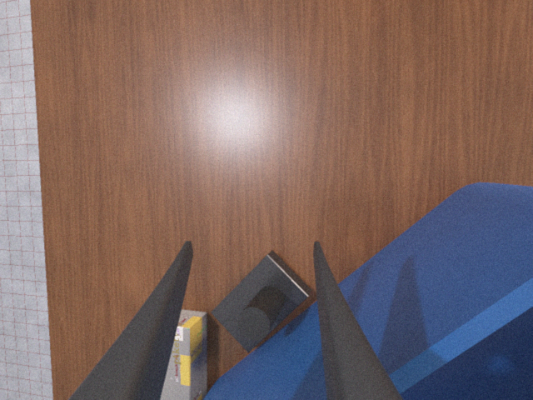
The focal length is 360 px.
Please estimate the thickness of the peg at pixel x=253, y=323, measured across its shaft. 2 centimeters
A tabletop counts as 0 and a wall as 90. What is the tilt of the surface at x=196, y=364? 90 deg
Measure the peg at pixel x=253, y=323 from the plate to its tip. 5 centimeters
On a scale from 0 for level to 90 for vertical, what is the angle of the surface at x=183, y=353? 0 deg
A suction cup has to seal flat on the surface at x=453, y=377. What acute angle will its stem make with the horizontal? 90 deg
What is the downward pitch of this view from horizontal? 75 deg
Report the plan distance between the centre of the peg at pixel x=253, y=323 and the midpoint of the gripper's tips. 8 centimeters
